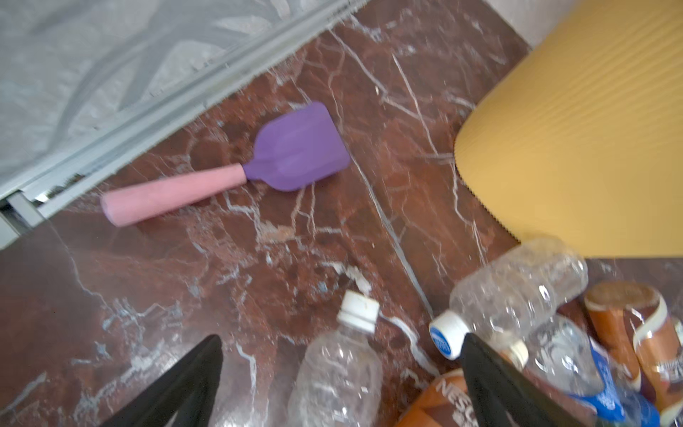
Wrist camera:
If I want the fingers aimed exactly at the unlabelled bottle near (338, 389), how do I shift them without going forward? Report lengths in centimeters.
0.0 cm to the left, then 9.1 cm down.
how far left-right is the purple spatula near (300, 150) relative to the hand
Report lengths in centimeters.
3.7 cm to the left.
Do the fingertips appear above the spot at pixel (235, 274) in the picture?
No.
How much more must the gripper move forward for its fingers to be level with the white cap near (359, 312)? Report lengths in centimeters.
7.4 cm.
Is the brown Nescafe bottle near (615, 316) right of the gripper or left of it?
Right.
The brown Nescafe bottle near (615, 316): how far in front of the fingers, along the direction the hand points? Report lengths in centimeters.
11.4 cm.
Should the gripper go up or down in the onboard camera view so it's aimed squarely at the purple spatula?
Up.
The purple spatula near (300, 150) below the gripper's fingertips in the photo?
No.
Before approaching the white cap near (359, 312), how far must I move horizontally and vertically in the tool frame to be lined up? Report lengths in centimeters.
1.6 cm to the right, then 6.2 cm down.
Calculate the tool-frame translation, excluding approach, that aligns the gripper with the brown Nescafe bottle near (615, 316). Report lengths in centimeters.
29.2 cm to the right, then 11.6 cm down.
